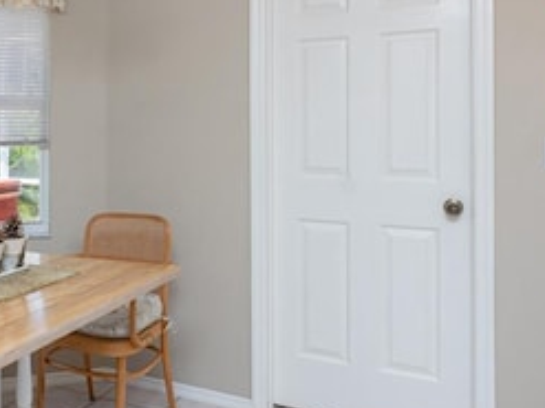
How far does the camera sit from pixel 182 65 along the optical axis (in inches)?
107

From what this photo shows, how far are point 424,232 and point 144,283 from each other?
1.23 metres

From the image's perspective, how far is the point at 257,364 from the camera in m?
2.79

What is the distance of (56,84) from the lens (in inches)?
108

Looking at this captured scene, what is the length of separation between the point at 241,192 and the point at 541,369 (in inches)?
51.0

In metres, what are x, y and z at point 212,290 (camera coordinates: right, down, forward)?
(-0.31, 0.40, 2.81)

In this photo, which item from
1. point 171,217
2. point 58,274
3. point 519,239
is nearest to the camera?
point 58,274

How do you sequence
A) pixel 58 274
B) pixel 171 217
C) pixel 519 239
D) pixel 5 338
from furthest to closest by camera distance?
pixel 171 217
pixel 519 239
pixel 58 274
pixel 5 338

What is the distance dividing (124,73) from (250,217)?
0.98m

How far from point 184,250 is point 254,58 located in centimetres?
99

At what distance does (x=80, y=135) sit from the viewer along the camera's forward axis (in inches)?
112

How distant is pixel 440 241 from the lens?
8.55 feet

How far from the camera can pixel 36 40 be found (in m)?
2.69

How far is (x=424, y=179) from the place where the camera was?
2588mm

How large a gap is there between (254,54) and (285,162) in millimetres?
526

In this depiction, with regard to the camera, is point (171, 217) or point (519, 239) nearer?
point (519, 239)

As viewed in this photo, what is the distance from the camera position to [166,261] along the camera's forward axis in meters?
2.60

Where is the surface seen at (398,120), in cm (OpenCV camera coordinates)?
(50, -37, 258)

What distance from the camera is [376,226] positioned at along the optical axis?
2.67 m

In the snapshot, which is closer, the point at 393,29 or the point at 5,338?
the point at 5,338

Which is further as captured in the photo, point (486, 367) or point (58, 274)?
point (486, 367)

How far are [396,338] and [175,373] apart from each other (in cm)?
105

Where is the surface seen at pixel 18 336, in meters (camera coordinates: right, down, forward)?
(-0.66, 0.34, 1.41)
